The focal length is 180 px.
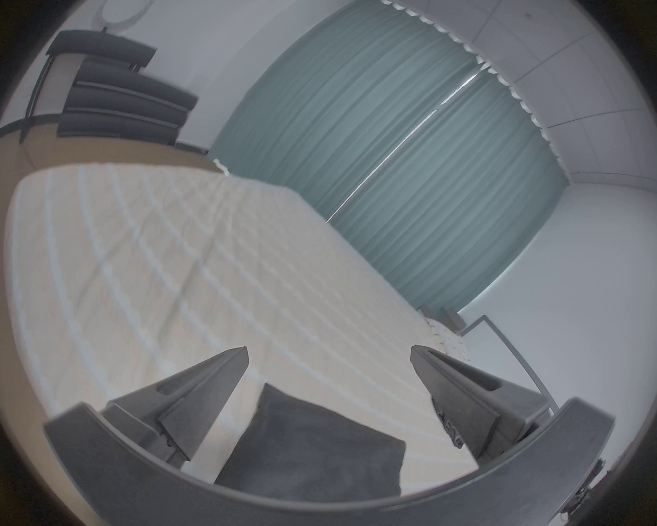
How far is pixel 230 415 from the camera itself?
0.515 feet

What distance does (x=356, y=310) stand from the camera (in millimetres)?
603

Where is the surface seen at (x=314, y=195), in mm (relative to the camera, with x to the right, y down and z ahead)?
(-131, -640, 1611)

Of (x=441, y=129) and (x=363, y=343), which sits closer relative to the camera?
(x=363, y=343)

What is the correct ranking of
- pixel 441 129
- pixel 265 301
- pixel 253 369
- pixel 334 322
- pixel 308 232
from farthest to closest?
pixel 441 129, pixel 308 232, pixel 334 322, pixel 265 301, pixel 253 369

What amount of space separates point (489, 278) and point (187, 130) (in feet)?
11.370

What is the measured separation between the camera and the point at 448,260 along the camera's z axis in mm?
1540

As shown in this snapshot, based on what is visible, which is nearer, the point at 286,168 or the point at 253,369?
the point at 253,369

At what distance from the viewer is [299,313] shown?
392 millimetres

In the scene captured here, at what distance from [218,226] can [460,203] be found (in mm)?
1840

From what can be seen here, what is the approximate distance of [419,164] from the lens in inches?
52.79

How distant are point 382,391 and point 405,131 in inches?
71.67

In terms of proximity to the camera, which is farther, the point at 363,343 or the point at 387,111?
the point at 387,111

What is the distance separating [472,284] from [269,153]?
2.505 meters

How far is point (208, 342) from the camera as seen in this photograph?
8.11 inches

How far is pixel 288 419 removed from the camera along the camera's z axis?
18.4 cm

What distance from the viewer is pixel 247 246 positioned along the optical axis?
423 millimetres

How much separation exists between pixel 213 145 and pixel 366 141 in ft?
5.617

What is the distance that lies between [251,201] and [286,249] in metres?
0.252

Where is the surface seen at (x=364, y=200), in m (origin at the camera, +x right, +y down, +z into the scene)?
(0.334, -0.568, 1.540)

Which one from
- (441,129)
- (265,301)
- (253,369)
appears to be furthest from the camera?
(441,129)

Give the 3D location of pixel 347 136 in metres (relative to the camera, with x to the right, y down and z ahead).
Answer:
(0.175, -1.139, 1.383)

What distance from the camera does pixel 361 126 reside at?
4.365 ft
